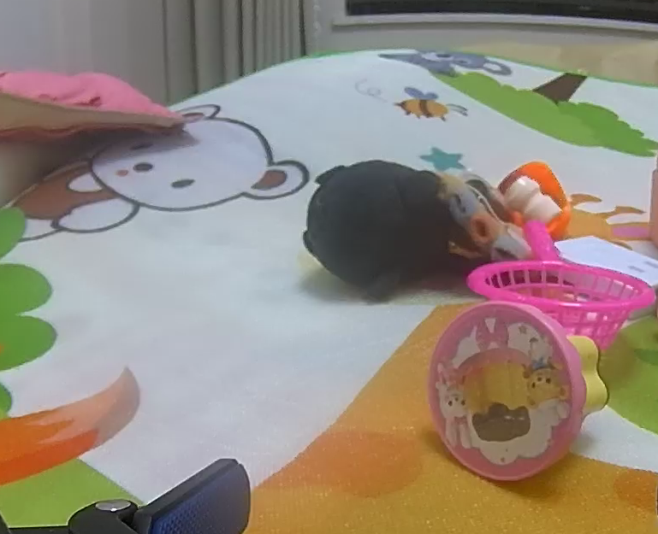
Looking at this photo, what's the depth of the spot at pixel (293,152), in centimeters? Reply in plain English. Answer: 58.4 cm from the camera.
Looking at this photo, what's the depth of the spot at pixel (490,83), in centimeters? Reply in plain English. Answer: 75.8 cm from the camera.
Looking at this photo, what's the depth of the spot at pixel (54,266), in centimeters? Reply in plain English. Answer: 39.6 cm from the camera.
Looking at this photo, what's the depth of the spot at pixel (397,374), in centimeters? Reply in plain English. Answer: 26.0 cm from the camera.
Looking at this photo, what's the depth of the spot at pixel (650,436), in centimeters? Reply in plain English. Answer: 20.0 cm from the camera.
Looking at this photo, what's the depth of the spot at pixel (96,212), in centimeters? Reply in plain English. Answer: 46.4 cm from the camera.
